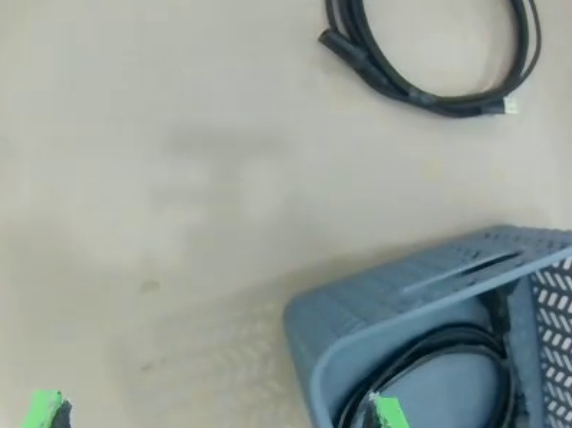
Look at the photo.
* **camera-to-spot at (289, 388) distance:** 14.4 inches.
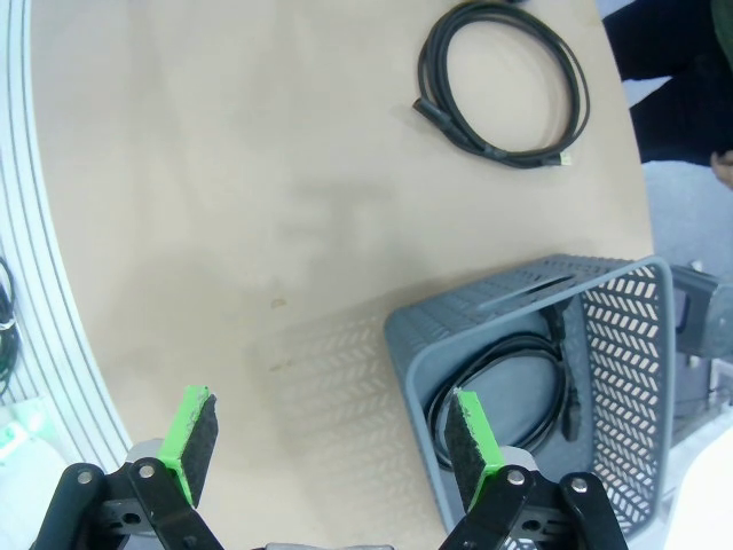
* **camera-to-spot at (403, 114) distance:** 13.3 inches.
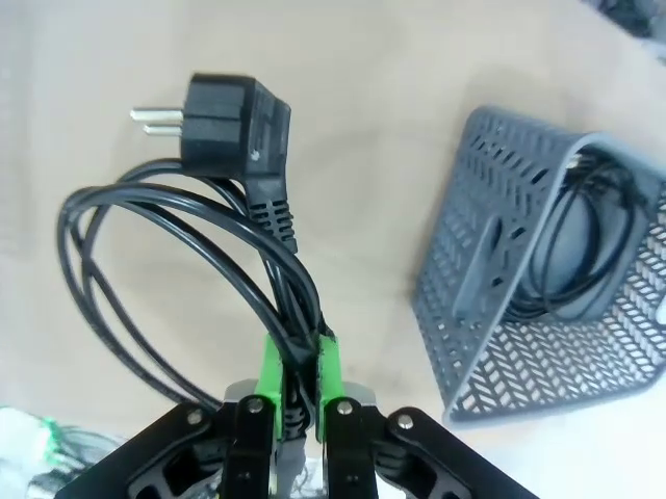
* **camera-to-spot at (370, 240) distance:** 12.1 inches.
